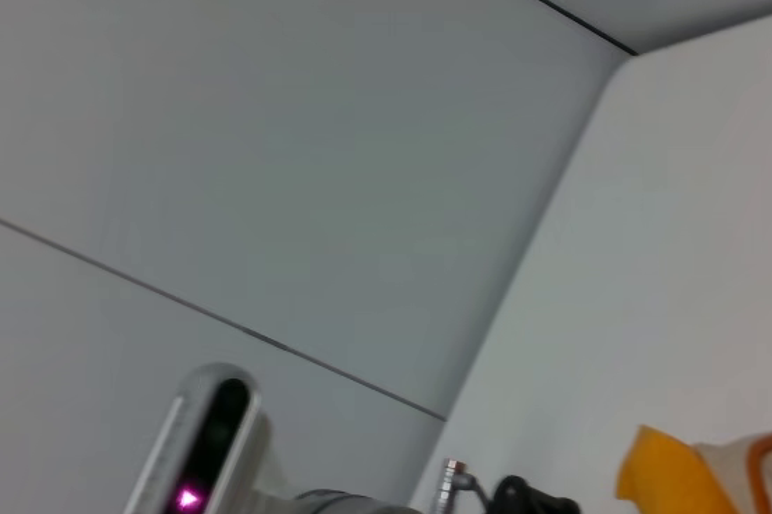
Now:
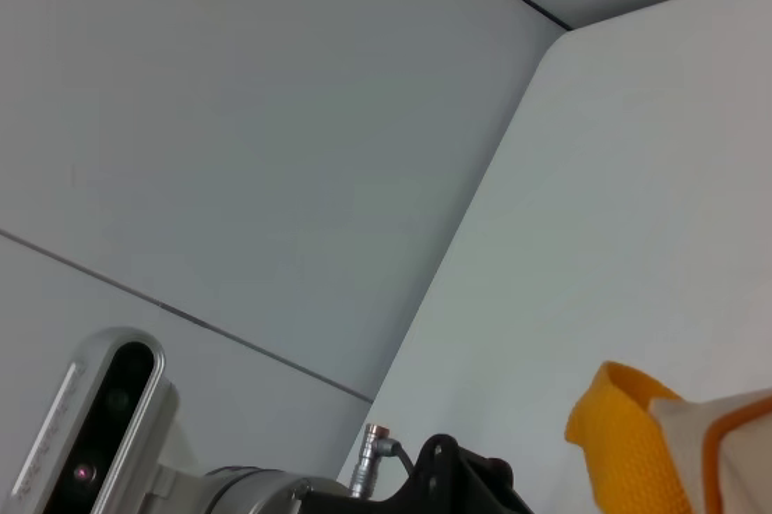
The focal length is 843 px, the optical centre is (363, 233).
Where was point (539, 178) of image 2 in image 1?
[607, 202]
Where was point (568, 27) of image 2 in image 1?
[635, 52]
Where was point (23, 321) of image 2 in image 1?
[117, 345]
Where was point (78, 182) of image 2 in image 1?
[167, 214]
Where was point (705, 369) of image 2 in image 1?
out of view
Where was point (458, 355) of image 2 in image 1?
[530, 376]
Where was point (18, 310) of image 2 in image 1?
[113, 335]
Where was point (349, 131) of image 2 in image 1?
[419, 160]
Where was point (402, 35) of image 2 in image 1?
[469, 66]
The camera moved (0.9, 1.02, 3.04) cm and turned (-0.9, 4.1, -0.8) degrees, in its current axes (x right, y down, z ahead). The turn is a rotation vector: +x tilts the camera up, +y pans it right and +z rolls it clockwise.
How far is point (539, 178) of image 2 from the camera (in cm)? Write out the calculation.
Same point in image 1: (607, 202)
Lens distortion: small
Corrected for the turn = (607, 202) rotated by (0.9, -4.1, 0.8) degrees = (543, 192)
Shift in y = 192 − 178 = 14 px
Pixels from centre = 192 − 233 = -41 px
Depth = (focal length × move down − pixels from centre × move ahead) ÷ shift = (843 × 1.02 − (-41) × 3.04) ÷ 14 = (859.86 − (-124.64)) ÷ 14 = 984.5 ÷ 14 = 70.3 cm
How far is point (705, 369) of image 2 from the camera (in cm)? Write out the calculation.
Same point in image 1: out of view, so can't triangulate
Estimated depth ≈ 43.2 cm
